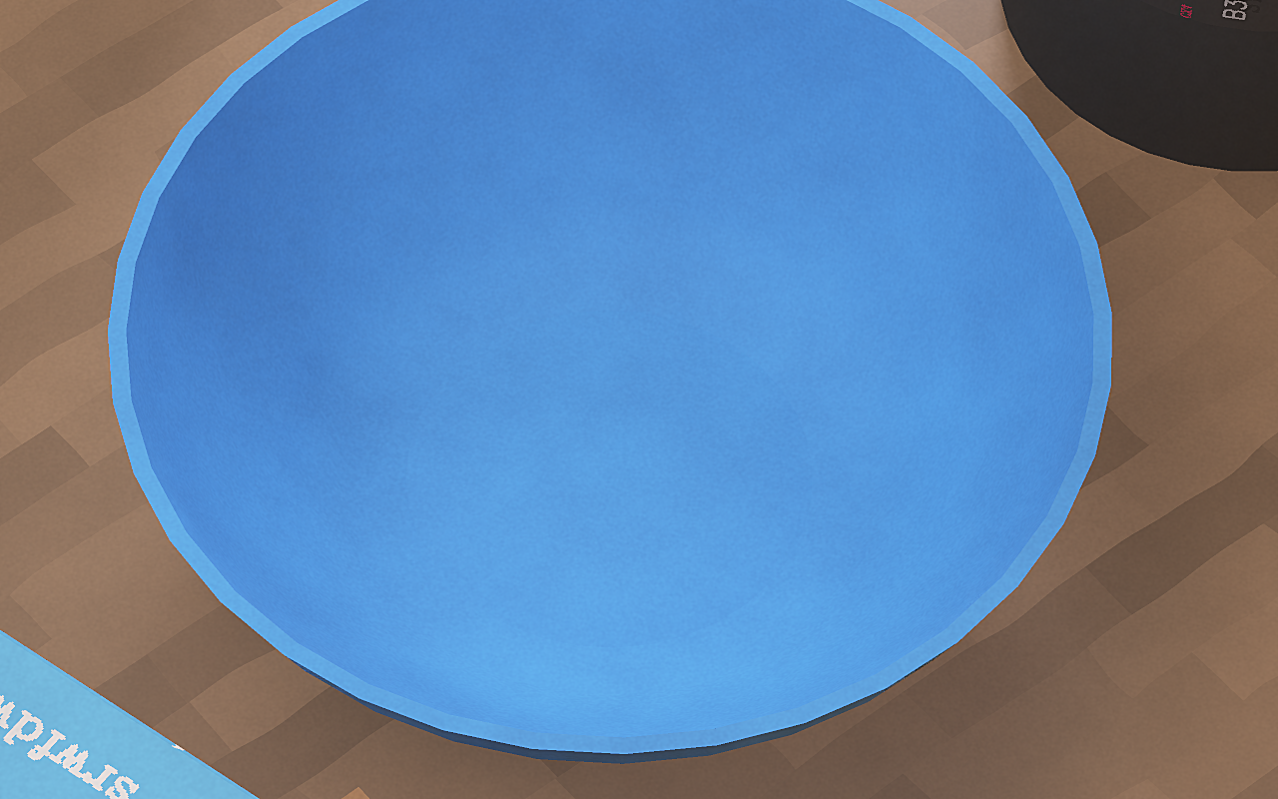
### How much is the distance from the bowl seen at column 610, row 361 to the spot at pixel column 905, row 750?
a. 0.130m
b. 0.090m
b

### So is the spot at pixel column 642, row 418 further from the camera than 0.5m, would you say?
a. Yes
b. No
a

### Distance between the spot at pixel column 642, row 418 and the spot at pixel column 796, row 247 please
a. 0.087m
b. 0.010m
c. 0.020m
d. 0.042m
d

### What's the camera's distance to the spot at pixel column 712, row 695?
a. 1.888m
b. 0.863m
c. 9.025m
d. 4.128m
b

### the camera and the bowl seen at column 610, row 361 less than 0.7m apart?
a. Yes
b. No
b

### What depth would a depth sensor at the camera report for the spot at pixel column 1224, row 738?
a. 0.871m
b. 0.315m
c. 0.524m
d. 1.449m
a

